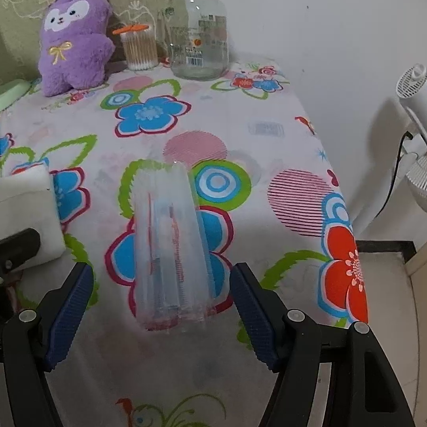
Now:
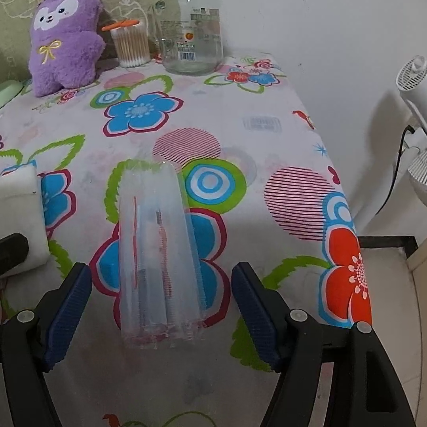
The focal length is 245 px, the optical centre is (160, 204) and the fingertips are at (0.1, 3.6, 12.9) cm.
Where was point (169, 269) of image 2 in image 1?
[182, 259]
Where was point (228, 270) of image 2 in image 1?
[235, 262]
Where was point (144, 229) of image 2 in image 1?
[158, 223]
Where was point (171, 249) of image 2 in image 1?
[183, 241]
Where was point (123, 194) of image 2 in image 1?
[137, 191]
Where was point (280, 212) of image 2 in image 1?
[282, 210]
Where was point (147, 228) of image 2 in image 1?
[161, 222]
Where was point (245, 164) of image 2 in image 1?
[250, 166]
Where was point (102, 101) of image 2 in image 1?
[112, 103]
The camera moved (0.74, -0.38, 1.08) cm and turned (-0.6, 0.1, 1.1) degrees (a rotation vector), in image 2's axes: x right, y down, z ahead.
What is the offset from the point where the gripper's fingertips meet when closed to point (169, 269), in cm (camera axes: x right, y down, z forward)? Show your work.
Match in image 1: (182, 259)
Lens distortion: small
Without the rotation = (182, 259) rotated by (0.6, -0.1, -1.1) degrees = (183, 256)
Disparity in x = 183 − 169 = 14 px
Pixels from centre = 183 − 160 = 23 px
Depth = (focal length × move right − pixels from centre × move ahead) ÷ disparity = (245 × 0.74 − 23 × 1.08) ÷ 14 = (181.3 − 24.84) ÷ 14 = 156.46 ÷ 14 = 11.2 cm
Right of the camera ≈ 0.4 cm
Down from the camera ≈ 3.1 cm
Offset = (right, down, depth) − fingertips = (0.4, 3.1, 11.2) − (0.1, 3.6, 12.9) = (0.3, -0.5, -1.7) cm
Between the fingers? maybe
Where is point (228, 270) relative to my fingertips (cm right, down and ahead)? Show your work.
Match in image 1: (235, 262)
Lens distortion: small
Without the rotation = (235, 262) rotated by (0.6, -0.1, -1.1) degrees = (235, 258)
Disparity in y = 258 − 270 = -12 px
Pixels from centre = 258 − 204 = 54 px
Depth = (focal length × move down − pixels from centre × move ahead) ÷ disparity = (245 × (-0.38) − 54 × 1.08) ÷ (-12) = (-93.1 − 58.32) ÷ (-12) = -151.42 ÷ (-12) = 12.6 cm
Right of the camera ≈ 3.7 cm
Down from the camera ≈ 3.6 cm
Offset = (right, down, depth) − fingertips = (3.7, 3.6, 12.6) − (0.1, 3.6, 12.9) = (3.6, 0.0, -0.3) cm
Between the fingers? maybe
